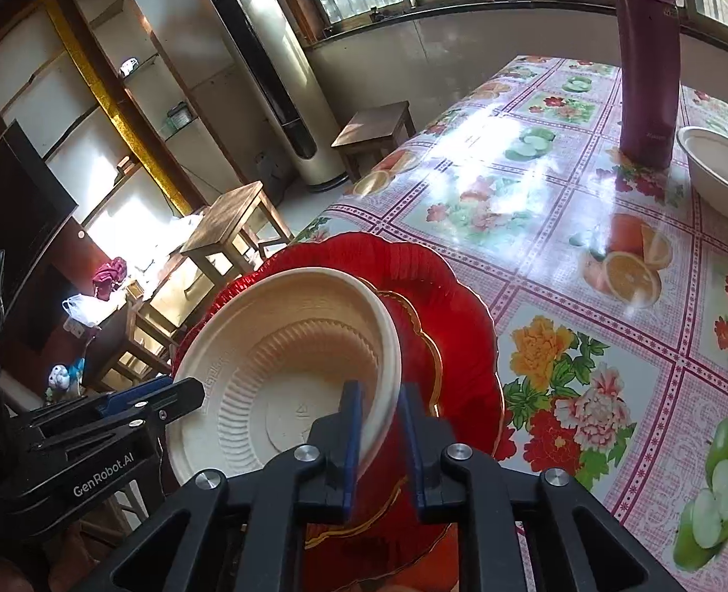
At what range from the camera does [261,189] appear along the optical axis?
1201 millimetres

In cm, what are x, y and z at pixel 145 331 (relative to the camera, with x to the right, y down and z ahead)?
(-96.7, 14.6, 119.1)

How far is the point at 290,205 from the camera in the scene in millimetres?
1943

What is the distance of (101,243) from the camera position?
1357 millimetres

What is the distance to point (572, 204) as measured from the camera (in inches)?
8.35

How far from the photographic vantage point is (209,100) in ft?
4.868

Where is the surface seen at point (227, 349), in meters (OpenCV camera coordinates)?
(-0.084, 0.032, 0.186)

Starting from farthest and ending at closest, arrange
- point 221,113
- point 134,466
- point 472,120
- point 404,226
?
1. point 221,113
2. point 472,120
3. point 404,226
4. point 134,466

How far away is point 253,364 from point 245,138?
6.511ft

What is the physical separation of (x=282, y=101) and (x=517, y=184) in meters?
1.661

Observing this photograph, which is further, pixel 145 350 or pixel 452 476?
pixel 145 350

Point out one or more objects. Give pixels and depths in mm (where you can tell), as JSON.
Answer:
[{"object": "maroon flask", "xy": [649, 54]}, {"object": "smaller gold-trimmed red plate", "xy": [419, 344], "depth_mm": 143}, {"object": "red scalloped plate", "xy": [451, 313], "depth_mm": 146}]

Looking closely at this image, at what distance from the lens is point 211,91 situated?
1466 mm

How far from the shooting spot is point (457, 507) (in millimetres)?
61

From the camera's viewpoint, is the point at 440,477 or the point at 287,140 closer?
the point at 440,477

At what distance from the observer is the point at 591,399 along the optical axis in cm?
13.0

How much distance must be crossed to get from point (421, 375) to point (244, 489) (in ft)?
0.291

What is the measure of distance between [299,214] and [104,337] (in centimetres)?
124.5
